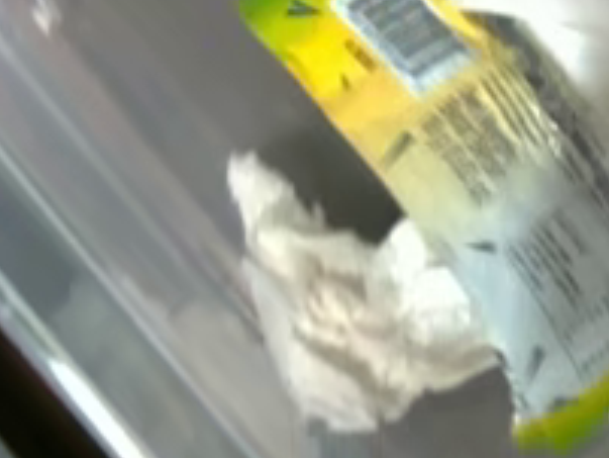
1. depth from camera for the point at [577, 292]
21 centimeters
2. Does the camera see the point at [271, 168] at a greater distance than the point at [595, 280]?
yes
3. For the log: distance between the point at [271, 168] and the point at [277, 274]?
3 centimeters
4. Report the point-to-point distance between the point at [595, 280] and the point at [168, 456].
12 centimeters
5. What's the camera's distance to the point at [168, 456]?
27 centimeters
